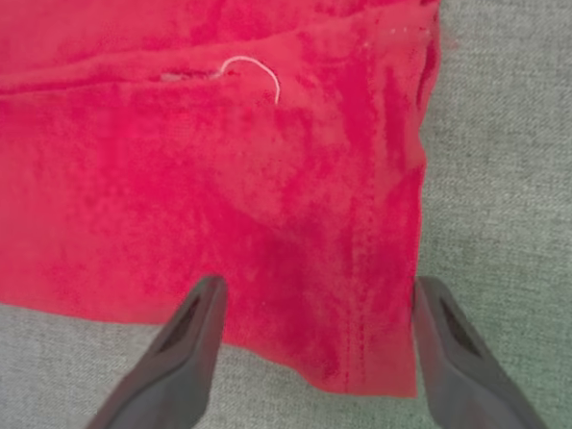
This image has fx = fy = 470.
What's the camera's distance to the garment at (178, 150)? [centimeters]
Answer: 14.1 cm
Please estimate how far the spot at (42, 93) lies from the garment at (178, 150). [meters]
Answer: 0.053 m
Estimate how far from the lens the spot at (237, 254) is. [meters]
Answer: 0.137 m
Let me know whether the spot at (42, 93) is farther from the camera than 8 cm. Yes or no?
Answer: Yes
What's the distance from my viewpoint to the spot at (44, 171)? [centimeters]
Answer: 15.4 cm
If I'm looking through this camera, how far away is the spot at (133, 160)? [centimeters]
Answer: 14.6 cm
